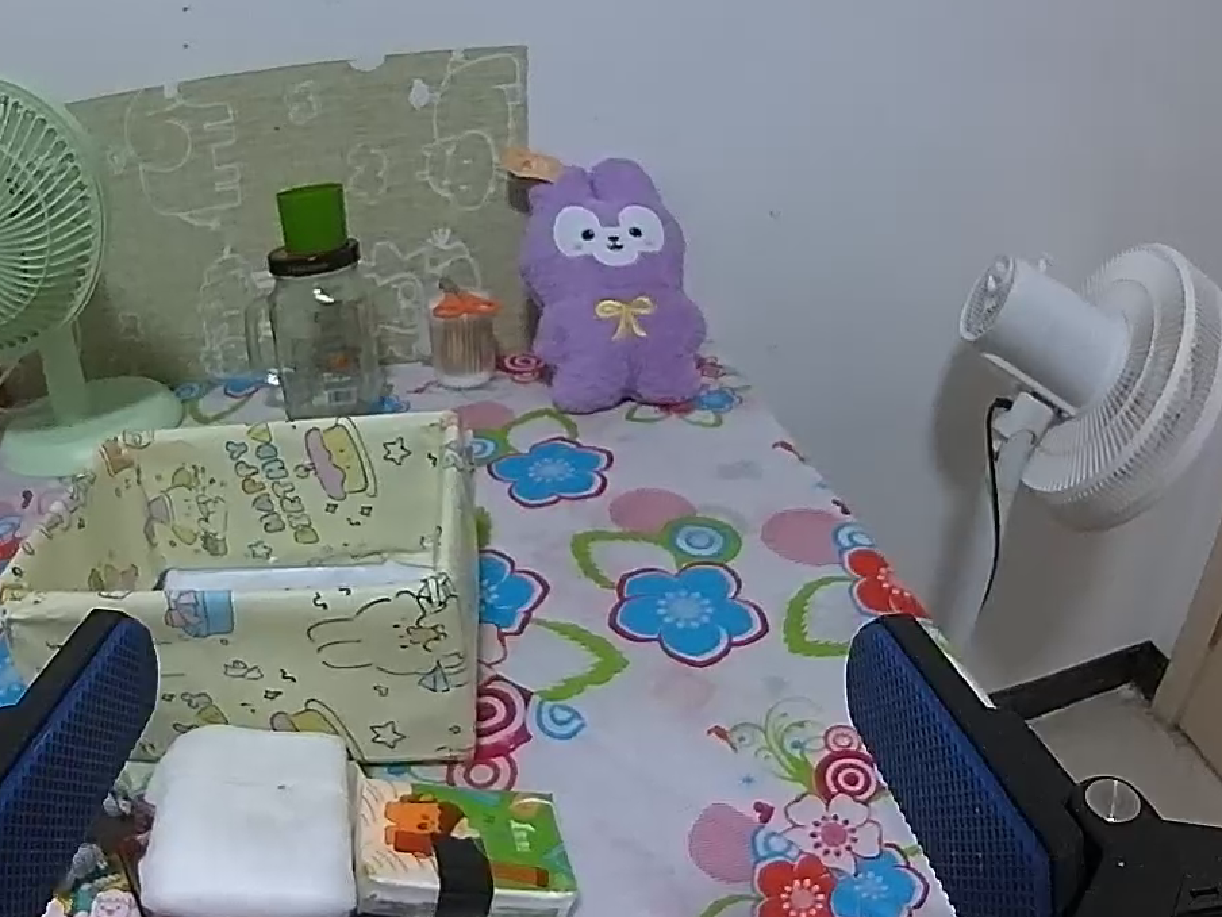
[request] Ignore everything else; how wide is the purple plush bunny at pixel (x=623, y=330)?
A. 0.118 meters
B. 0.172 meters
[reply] A.
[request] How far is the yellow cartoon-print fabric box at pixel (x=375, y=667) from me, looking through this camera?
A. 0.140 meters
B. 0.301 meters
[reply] B.
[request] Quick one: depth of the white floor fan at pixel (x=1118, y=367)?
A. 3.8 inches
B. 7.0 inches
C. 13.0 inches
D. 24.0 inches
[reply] D.
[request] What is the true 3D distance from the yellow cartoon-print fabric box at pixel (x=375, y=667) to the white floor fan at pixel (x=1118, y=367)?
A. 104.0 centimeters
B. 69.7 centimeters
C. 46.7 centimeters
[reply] B.
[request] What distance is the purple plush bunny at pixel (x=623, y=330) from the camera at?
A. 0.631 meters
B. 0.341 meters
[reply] A.
